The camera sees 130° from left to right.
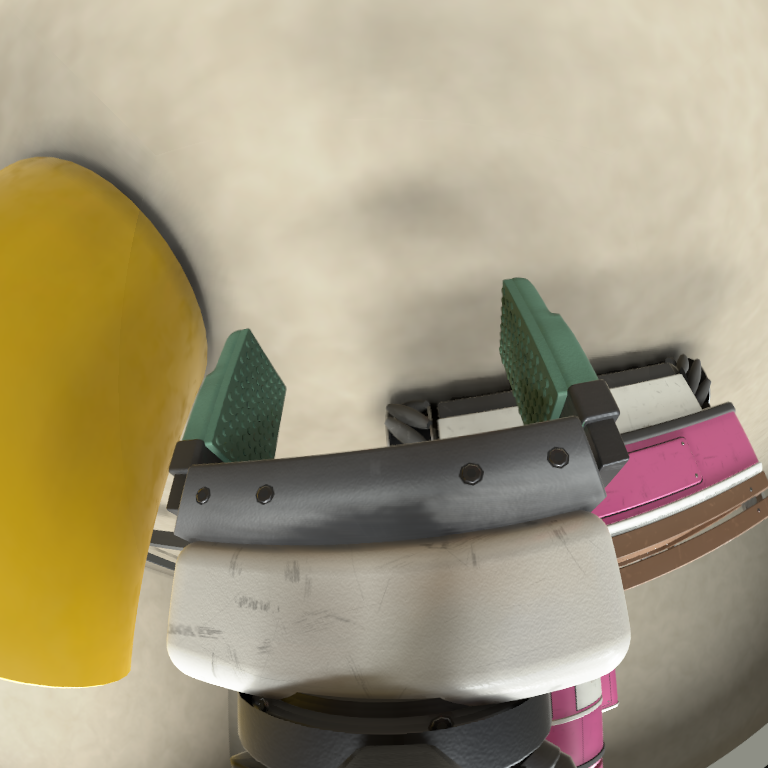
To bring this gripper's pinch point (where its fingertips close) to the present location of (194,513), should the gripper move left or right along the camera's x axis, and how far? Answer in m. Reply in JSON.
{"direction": "left", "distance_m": 0.043}

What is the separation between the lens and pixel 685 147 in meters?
0.18

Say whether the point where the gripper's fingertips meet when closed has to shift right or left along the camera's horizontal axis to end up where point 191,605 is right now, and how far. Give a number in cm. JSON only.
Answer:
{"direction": "left", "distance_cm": 3.8}

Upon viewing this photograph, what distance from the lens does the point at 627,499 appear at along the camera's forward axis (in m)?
0.28

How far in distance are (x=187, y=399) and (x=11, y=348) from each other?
0.710ft

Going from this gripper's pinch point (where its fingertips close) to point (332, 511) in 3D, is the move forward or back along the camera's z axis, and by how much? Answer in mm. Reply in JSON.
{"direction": "back", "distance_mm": 68}

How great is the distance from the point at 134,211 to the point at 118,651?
37.0 centimetres

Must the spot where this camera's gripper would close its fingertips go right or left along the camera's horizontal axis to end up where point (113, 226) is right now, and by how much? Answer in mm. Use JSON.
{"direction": "left", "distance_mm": 223}

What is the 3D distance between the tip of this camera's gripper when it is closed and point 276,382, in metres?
0.05

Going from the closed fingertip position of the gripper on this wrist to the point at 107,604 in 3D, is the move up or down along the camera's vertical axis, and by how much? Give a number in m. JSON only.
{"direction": "down", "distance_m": 0.176}

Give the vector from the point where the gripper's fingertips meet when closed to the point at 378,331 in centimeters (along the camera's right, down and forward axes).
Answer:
(-0.5, -4.2, 25.3)

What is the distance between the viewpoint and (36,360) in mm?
128

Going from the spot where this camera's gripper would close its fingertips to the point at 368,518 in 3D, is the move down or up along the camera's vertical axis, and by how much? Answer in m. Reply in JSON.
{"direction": "down", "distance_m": 0.043}

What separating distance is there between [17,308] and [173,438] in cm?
20.6

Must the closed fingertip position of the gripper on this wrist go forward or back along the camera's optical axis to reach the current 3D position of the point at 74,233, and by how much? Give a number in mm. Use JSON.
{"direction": "forward", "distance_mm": 31}

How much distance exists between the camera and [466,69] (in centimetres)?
17.3

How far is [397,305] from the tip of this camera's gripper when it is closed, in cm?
23.6

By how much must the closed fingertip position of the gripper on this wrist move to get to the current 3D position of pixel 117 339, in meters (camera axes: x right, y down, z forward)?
(-0.199, -0.016, 0.067)

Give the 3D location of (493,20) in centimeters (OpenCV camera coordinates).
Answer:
(8.2, -27.2, 13.6)

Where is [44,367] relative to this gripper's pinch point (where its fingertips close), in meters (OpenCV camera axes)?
(-0.208, 0.007, 0.003)
